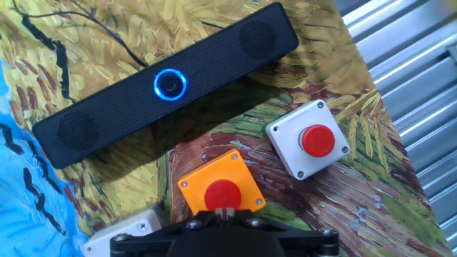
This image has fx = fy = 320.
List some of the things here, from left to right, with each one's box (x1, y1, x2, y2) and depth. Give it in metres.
- black soundbar speaker: [33, 3, 298, 168], 0.363 m
- orange push button box: [179, 149, 266, 215], 0.343 m

